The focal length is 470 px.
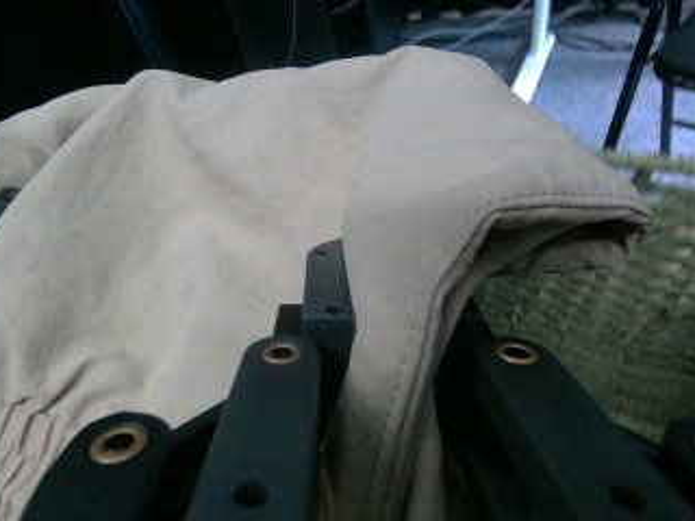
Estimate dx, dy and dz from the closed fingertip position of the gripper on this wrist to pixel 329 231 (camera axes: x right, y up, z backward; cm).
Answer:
(-1.0, 1.6, -4.7)

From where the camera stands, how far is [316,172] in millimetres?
167

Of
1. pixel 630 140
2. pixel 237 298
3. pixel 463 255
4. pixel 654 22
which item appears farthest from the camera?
pixel 630 140

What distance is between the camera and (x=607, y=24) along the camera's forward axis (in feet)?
5.519

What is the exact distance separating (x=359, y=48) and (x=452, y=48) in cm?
38.0

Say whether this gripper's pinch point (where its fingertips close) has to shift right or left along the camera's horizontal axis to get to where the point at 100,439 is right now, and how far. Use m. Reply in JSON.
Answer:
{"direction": "left", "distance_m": 0.034}

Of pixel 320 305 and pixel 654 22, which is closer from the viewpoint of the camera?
pixel 320 305

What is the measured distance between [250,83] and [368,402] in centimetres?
15.0

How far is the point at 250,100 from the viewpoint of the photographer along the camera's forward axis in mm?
180

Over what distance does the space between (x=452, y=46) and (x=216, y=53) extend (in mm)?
887

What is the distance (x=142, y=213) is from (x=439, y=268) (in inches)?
5.24

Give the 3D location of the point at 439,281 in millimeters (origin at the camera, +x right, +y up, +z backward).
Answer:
(14, -3, -73)

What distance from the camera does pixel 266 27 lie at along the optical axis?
1301mm

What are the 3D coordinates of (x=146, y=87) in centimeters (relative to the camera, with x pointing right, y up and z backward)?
(-7.9, 6.8, -18.2)

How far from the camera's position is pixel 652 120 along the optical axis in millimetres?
1297

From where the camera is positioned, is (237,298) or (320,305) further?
(237,298)

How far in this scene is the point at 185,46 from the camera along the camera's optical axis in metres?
1.396

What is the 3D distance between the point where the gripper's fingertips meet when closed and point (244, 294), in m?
0.060

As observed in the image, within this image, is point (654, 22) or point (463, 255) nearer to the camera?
point (463, 255)

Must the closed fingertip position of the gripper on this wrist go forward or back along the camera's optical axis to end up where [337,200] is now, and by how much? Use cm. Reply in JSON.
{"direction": "forward", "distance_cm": 4.9}

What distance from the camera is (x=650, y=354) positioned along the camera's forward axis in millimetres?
233

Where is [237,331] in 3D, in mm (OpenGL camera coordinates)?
(-35, -23, -150)

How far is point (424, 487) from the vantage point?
7.3 cm

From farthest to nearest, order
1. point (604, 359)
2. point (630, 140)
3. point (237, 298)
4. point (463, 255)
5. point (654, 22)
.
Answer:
point (630, 140) > point (654, 22) > point (604, 359) > point (237, 298) > point (463, 255)

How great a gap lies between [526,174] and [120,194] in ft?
0.483

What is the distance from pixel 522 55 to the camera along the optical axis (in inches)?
64.68

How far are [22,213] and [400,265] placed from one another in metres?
0.153
